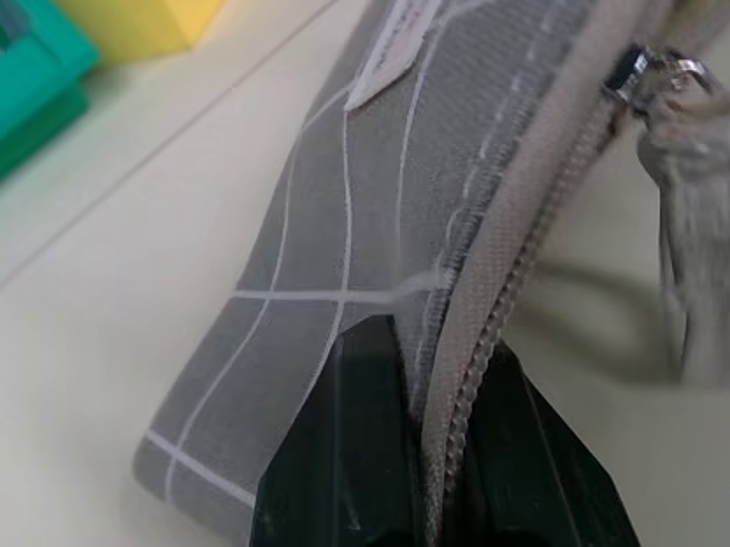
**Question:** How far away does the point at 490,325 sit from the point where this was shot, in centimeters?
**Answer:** Estimated at 6.7cm.

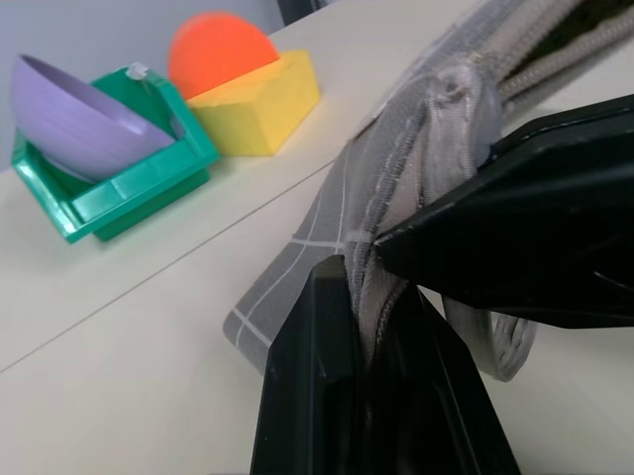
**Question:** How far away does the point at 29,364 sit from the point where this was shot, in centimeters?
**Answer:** Estimated at 24.0cm.

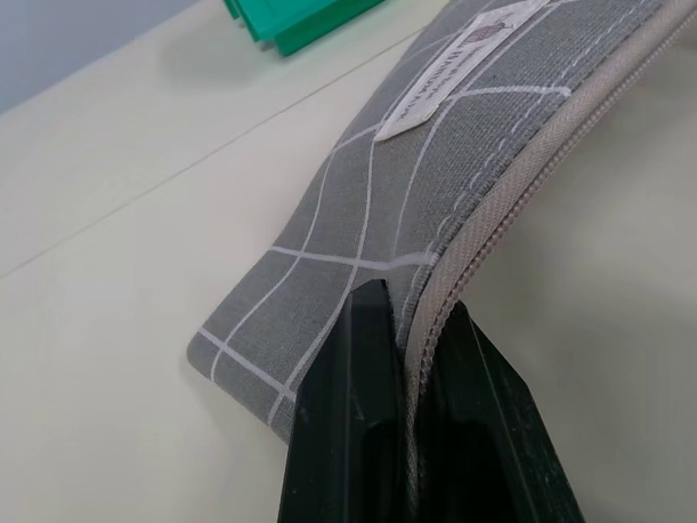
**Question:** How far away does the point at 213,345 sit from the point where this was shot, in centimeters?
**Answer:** Estimated at 15.1cm.

